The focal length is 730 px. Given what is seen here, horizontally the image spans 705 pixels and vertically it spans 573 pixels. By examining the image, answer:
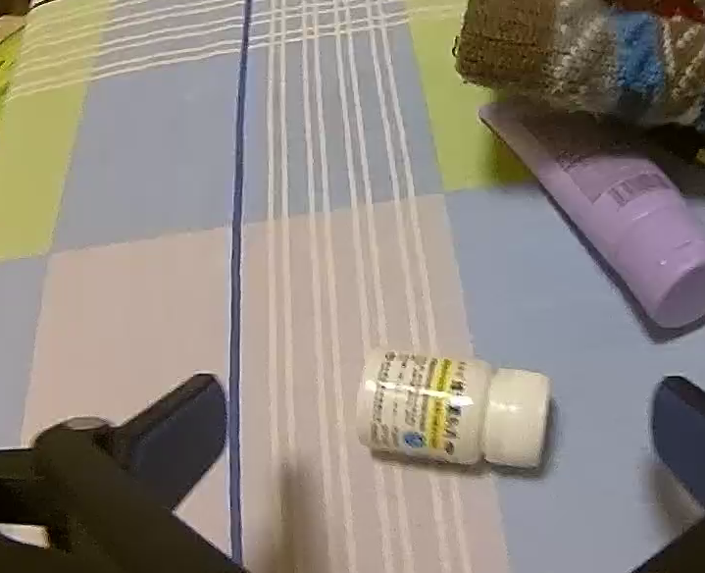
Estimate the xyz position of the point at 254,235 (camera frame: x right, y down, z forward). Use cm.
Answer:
(-3.4, -1.7, 24.9)

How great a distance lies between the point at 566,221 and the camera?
0.756 feet

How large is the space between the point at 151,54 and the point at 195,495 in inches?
7.96

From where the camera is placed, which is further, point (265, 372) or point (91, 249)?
point (91, 249)

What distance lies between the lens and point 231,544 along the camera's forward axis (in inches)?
7.61

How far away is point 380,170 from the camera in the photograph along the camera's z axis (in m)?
0.26

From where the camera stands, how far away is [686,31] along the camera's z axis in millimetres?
188

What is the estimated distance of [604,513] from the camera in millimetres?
180

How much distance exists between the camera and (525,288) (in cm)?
22.0

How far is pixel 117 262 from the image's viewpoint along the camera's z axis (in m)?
0.25

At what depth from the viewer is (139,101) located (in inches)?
11.65

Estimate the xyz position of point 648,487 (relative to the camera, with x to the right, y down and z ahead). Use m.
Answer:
(0.078, 0.056, 0.181)

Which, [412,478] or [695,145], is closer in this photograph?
[412,478]

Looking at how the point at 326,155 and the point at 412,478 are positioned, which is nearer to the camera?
the point at 412,478

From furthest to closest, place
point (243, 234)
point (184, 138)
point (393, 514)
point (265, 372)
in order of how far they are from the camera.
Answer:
point (184, 138), point (243, 234), point (265, 372), point (393, 514)

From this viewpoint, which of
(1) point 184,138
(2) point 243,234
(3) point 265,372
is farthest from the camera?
(1) point 184,138

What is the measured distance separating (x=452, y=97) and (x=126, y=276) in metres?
0.14

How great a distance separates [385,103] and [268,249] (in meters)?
0.08

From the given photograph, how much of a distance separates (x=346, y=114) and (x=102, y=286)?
111 millimetres

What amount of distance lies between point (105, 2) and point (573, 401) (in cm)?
29.5

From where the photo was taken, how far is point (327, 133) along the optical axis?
26.9 centimetres

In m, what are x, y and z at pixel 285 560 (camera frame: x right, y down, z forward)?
(-0.019, 0.074, 0.189)

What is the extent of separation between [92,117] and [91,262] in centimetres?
7.8
